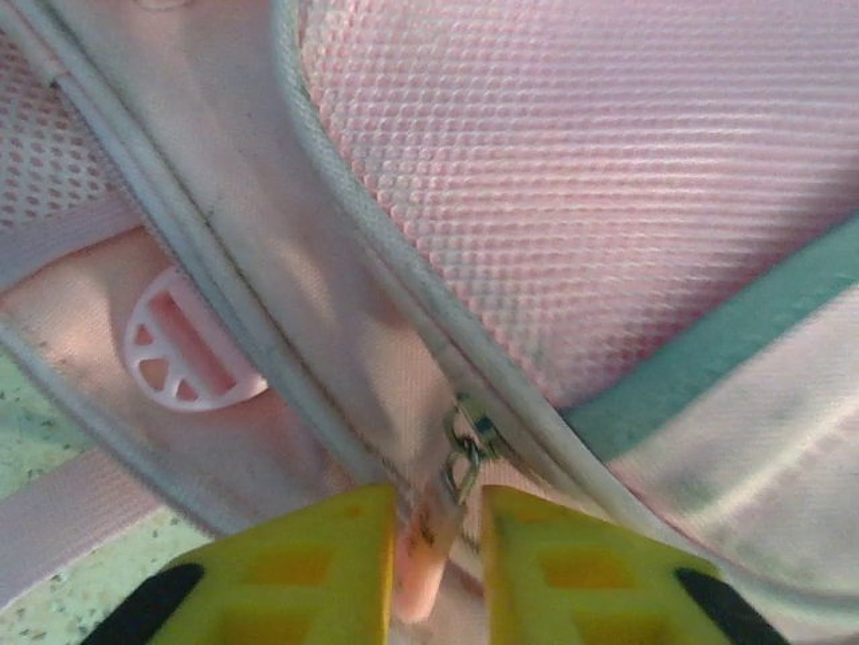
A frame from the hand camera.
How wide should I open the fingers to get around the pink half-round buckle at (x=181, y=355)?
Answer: Probably around 2.6 centimetres.
